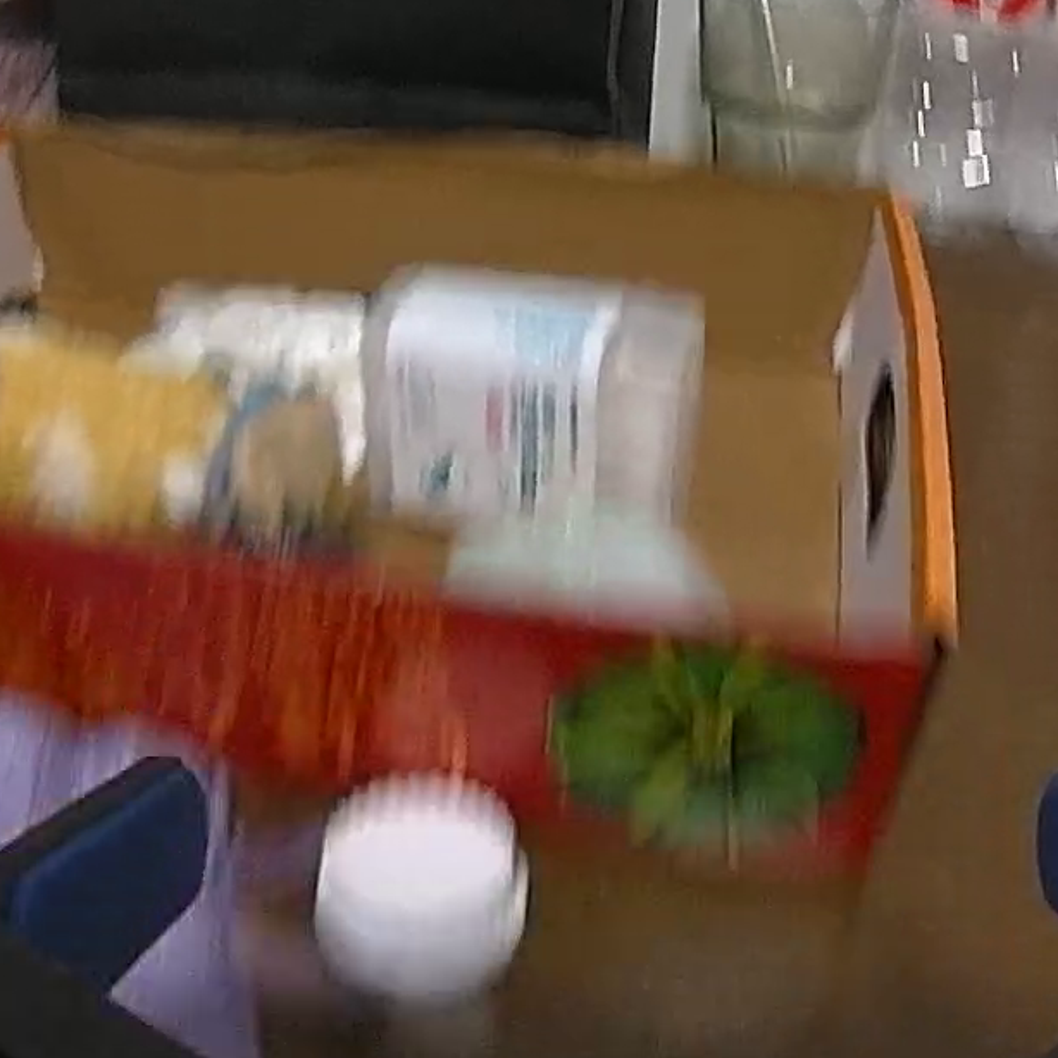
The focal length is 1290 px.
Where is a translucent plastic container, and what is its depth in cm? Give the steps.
Location: (512, 397)
Opposite edges: (365, 386), (694, 416)
Size in the image = sqrt((694 - 365)^2 + (416 - 386)^2) = 330 px
Physical size: about 8.6 cm
Depth = focal length * physical size / size in the image = 1290 * 8.6 / 330 = 33.6 cm
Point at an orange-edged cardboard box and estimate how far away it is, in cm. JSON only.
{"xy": [752, 746], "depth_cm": 23.6}
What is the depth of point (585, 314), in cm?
32.3
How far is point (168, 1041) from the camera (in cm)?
6.4
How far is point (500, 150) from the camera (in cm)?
41.7
